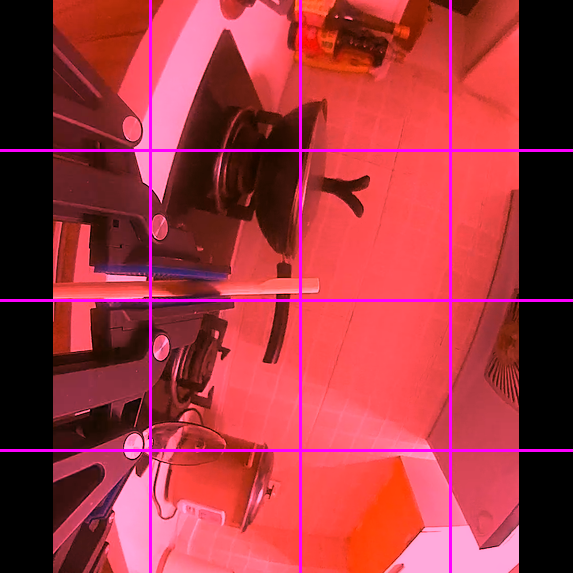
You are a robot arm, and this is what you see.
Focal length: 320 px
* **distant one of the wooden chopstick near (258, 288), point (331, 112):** point (331, 112)
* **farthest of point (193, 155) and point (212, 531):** point (212, 531)
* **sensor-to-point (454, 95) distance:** 74 cm
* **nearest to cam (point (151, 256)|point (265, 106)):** point (151, 256)
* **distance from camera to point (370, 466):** 96 cm
